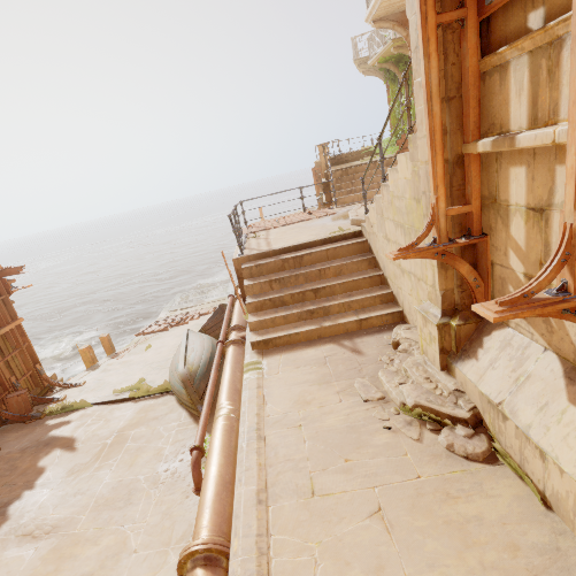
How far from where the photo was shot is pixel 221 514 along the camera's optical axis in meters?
4.36

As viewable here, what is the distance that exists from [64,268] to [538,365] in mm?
88433

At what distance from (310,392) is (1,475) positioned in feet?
23.7

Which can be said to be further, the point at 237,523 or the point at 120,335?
the point at 120,335

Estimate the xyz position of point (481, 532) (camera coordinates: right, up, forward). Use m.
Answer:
(1.55, -1.99, 2.97)

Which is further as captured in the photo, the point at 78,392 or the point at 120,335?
the point at 120,335

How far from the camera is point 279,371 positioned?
237 inches

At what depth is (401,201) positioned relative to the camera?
19.5 feet

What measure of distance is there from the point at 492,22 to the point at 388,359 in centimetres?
401

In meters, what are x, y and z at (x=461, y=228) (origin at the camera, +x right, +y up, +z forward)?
(1.85, 0.62, 4.17)

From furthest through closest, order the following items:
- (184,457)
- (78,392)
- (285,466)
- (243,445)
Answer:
(78,392) → (184,457) → (243,445) → (285,466)

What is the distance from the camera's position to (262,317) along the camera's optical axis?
7.31 m

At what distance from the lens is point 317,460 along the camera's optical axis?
4.01 metres

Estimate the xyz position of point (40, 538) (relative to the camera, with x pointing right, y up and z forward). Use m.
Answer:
(-4.01, -4.07, 5.43)

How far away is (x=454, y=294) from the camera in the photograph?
4514 mm

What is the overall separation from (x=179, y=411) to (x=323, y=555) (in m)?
6.56

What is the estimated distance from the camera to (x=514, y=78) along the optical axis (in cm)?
325

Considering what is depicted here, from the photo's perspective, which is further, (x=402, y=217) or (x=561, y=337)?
(x=402, y=217)

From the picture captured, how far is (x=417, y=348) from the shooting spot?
556 cm

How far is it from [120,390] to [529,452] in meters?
10.5

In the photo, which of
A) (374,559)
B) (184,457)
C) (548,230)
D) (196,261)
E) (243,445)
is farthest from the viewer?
(196,261)

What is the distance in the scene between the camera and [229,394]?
6896mm

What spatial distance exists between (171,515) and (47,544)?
6.48ft
